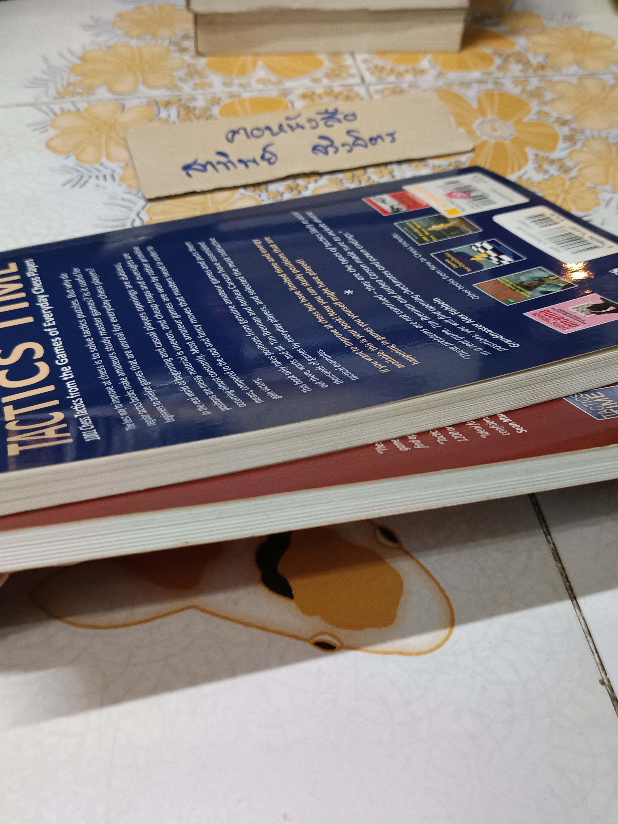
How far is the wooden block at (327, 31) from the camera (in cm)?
53.3
